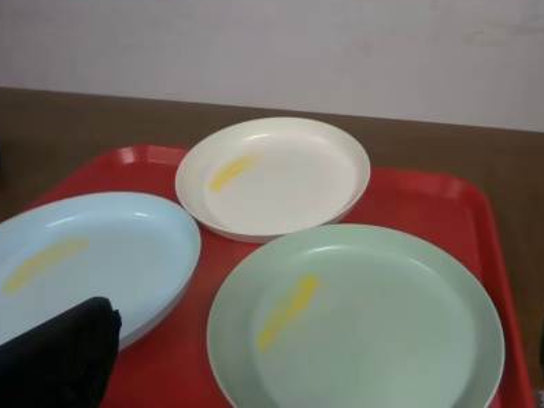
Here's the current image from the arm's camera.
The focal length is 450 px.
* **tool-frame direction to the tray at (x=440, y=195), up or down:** Down.
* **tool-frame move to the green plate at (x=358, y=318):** 0.8 in right / 6.2 in down / 6.5 in forward.
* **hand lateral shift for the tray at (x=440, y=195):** 4.4 in right.
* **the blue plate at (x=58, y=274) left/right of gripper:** Left.
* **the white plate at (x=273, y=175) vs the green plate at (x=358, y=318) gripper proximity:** The green plate.
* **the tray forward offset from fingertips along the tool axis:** 12.5 in.
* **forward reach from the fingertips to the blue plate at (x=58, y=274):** 8.0 in.
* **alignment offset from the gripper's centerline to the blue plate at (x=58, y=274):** 8.3 in left / 6.0 in down.
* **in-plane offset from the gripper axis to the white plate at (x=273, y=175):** 2.2 in left / 5.3 in down.
